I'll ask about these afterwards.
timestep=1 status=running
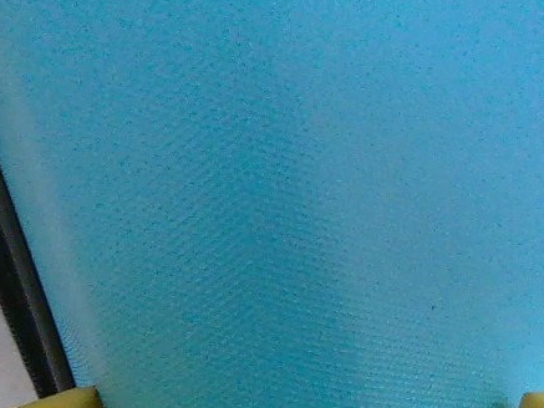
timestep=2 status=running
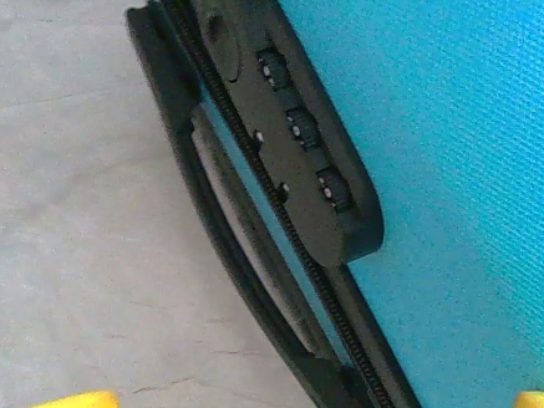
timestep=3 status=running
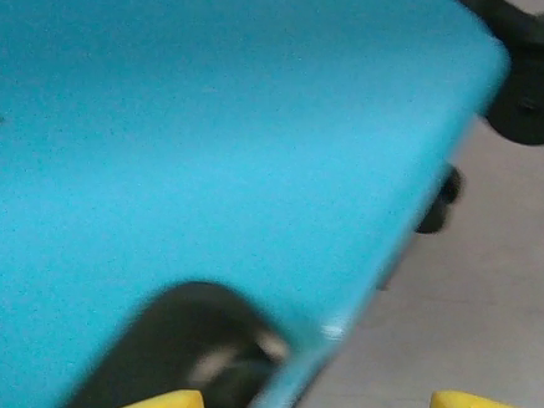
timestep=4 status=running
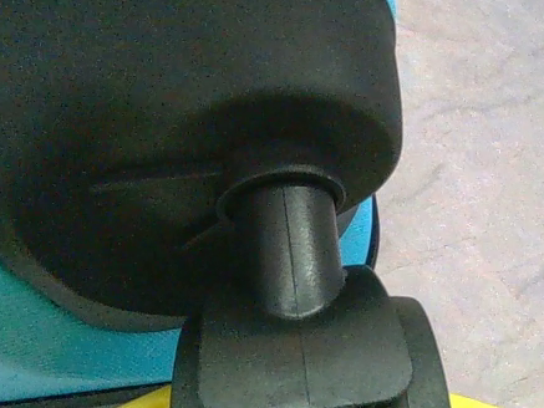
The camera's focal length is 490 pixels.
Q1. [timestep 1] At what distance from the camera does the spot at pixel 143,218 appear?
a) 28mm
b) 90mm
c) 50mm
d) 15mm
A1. b

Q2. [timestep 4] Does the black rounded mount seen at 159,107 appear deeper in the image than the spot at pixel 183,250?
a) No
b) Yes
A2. a

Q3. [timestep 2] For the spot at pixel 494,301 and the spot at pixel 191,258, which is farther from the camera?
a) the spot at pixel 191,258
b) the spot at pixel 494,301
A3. a

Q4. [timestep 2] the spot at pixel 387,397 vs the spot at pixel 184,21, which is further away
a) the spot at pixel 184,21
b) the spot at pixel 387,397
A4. a

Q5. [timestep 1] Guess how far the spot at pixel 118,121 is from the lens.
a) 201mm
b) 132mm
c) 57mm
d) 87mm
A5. d

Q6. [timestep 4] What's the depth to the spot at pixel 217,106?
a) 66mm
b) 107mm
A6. a

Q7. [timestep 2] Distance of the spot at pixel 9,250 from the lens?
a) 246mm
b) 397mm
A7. a

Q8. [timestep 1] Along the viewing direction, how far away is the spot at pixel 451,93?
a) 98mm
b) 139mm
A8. a

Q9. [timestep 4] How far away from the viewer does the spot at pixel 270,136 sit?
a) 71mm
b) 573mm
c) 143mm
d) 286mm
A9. a

